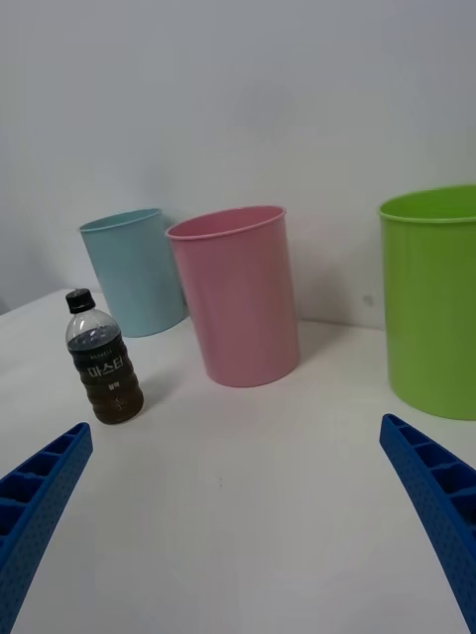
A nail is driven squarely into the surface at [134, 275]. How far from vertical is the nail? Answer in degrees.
roughly 87°
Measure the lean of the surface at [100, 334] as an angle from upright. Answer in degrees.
roughly 32°
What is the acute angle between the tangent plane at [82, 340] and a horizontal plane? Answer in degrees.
roughly 61°
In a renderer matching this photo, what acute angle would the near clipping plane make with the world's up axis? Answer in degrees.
roughly 24°
